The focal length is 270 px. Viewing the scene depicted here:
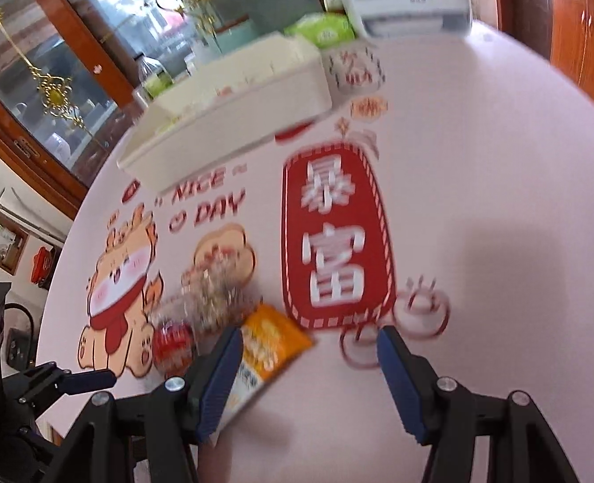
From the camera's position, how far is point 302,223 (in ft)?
0.819

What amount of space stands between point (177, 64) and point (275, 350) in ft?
2.585

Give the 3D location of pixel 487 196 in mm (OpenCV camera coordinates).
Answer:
(167, -43, 195)

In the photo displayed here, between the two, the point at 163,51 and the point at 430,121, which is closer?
the point at 430,121

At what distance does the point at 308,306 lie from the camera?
20.5 centimetres

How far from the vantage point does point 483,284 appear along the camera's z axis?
16.3 cm

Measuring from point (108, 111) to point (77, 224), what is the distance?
1.448 metres

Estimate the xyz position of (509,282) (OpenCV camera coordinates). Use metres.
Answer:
(0.157, 0.028, 0.155)

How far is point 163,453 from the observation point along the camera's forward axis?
0.045 meters

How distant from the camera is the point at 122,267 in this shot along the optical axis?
1.088ft

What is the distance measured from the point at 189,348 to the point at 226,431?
76 millimetres

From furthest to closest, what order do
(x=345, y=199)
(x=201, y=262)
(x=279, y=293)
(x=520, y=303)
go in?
(x=201, y=262) > (x=345, y=199) > (x=279, y=293) > (x=520, y=303)

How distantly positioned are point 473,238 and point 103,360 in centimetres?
42.8

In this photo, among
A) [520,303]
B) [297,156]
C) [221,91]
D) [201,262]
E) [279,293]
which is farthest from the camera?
[221,91]

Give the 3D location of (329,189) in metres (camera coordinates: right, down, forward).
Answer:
(0.031, -0.050, 0.259)

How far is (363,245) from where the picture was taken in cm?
21.6

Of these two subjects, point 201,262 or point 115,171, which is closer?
point 201,262

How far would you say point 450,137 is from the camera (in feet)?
0.792

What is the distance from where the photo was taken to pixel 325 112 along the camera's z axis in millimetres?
325

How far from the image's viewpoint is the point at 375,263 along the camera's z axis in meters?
0.204

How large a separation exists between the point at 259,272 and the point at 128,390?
0.675 feet

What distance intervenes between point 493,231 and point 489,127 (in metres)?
0.147

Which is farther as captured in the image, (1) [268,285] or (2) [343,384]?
(1) [268,285]
